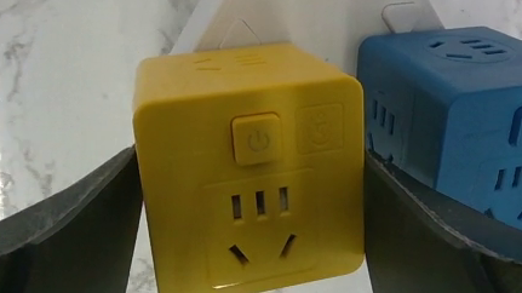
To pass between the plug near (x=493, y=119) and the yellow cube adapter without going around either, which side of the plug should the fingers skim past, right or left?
left
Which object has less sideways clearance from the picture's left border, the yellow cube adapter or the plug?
the yellow cube adapter
